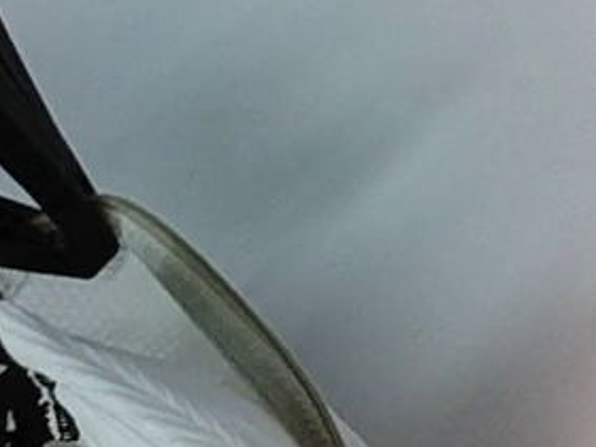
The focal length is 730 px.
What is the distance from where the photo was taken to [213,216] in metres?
0.395

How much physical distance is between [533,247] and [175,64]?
0.834 feet

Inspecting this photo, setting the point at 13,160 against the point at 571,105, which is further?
the point at 571,105

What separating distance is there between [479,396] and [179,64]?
0.928 feet

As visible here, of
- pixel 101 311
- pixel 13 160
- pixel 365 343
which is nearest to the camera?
pixel 13 160

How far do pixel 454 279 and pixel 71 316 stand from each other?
0.224 m

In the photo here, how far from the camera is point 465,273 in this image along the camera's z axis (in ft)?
1.200

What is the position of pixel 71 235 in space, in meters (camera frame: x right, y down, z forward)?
(-0.057, 0.003, 0.180)

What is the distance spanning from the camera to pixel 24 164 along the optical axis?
0.527 feet

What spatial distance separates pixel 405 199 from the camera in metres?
0.396

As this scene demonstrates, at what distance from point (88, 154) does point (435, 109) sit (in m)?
0.211

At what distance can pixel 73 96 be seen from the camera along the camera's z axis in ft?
1.497

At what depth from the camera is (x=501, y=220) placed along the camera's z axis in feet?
1.255

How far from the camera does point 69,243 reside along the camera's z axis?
18.1 cm

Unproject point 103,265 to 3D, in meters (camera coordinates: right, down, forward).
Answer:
(-0.051, 0.011, 0.188)

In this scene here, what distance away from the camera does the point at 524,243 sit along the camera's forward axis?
0.374 meters

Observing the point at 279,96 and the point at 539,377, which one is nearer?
the point at 539,377

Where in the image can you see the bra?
[154, 445]
